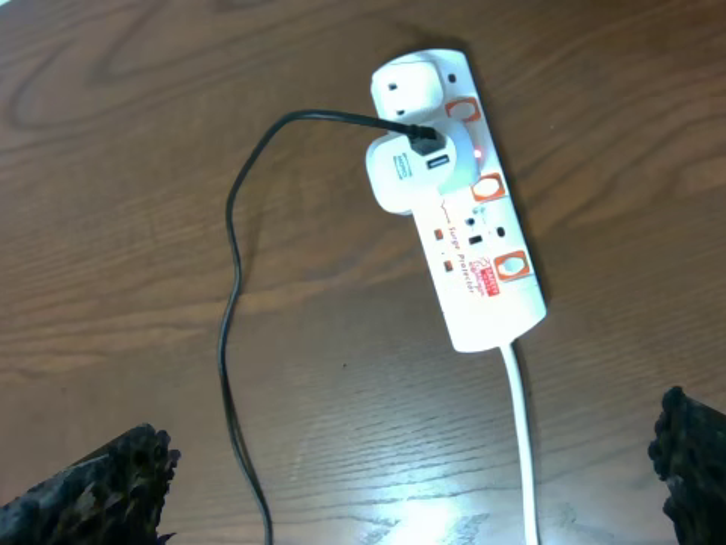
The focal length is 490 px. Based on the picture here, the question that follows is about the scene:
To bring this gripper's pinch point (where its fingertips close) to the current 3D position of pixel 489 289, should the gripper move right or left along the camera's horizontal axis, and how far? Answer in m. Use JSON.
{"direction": "right", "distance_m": 0.078}

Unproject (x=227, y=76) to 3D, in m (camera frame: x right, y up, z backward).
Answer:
(-0.110, 0.161, -0.407)

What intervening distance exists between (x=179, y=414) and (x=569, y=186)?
35.9 centimetres

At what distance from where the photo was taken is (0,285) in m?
0.485

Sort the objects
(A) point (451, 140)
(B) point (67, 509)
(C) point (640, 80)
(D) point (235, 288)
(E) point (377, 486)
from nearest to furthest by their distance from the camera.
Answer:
(B) point (67, 509) < (A) point (451, 140) < (C) point (640, 80) < (E) point (377, 486) < (D) point (235, 288)

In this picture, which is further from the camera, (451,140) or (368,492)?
(368,492)

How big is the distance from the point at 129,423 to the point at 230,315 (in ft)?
0.462

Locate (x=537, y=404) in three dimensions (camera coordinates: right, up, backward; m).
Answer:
(0.122, -0.092, -0.334)

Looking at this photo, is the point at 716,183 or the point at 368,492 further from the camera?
the point at 368,492

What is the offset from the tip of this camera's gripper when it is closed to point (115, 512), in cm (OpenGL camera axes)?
(-4.6, -0.5, 1.2)

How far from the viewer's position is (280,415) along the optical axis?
1.296 feet

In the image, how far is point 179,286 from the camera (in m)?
0.423

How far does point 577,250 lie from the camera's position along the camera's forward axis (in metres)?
0.326

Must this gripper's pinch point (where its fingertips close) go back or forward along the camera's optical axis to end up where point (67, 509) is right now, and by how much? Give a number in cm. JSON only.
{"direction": "back", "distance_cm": 2.3}

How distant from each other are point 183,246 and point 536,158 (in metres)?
0.290

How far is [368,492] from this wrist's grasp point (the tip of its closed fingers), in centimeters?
30.8

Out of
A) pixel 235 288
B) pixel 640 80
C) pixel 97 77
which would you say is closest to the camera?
pixel 640 80

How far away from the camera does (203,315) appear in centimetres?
41.6

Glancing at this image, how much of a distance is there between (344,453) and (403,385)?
72 millimetres

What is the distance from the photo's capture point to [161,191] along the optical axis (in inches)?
16.85

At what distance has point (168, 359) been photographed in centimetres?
42.7

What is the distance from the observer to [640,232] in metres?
0.314

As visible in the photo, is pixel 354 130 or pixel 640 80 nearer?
pixel 640 80

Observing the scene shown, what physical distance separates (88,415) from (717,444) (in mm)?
497

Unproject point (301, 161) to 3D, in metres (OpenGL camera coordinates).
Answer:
(-0.047, 0.087, -0.388)

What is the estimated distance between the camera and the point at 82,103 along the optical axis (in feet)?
1.487

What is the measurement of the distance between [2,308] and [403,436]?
0.403 m
